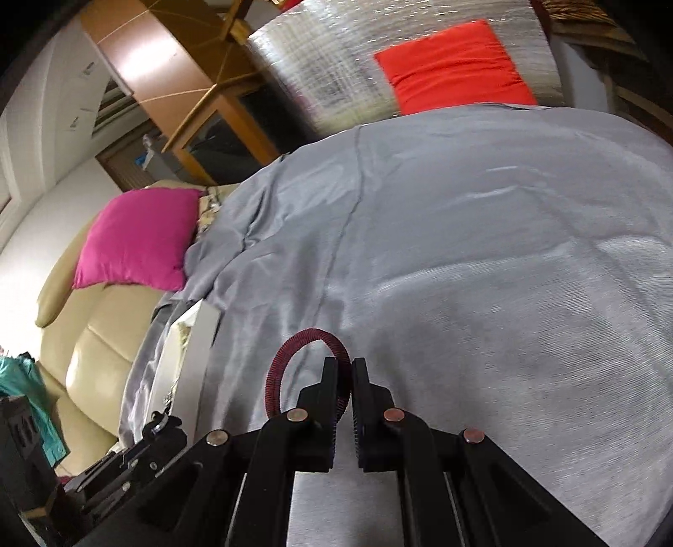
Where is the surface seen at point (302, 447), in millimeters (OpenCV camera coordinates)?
(-11, 44, 66)

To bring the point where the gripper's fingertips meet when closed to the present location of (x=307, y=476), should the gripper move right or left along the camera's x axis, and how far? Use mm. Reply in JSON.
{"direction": "left", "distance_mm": 28}

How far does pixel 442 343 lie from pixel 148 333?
25.67 inches

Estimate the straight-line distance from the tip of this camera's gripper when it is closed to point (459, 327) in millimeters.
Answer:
108

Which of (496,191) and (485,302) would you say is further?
(496,191)

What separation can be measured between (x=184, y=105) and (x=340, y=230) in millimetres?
889

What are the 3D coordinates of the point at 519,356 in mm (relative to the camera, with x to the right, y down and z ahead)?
(122, 41, 144)

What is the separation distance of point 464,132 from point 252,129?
68.4 cm

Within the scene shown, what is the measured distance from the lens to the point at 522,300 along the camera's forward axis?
16.5 cm

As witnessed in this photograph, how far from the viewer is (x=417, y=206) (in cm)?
31.9

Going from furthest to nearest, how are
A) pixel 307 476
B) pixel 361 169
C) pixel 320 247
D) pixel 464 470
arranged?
pixel 361 169 → pixel 320 247 → pixel 307 476 → pixel 464 470

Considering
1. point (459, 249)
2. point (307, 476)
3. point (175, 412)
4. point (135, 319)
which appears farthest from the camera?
point (135, 319)

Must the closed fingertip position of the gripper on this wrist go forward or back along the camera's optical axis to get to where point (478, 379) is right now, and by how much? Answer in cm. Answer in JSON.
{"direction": "forward", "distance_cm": 2.4}

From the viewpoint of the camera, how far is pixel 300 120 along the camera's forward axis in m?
0.843

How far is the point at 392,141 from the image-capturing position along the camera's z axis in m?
0.466

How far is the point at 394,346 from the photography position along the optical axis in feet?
0.694

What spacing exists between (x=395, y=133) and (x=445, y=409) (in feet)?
1.779

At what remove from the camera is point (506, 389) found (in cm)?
13.7

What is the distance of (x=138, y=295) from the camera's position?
0.542 metres

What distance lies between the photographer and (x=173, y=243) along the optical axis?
0.565 metres

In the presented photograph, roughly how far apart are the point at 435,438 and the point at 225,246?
24.31 inches

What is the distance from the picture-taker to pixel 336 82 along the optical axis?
68.8 cm

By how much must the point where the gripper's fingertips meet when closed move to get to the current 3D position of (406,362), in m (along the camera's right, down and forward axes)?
(0.050, 0.015, 0.066)

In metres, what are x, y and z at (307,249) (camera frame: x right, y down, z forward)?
(-0.050, -0.073, 0.386)

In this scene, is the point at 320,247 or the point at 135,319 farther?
the point at 135,319

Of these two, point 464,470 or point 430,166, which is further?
point 430,166

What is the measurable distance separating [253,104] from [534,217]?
946 millimetres
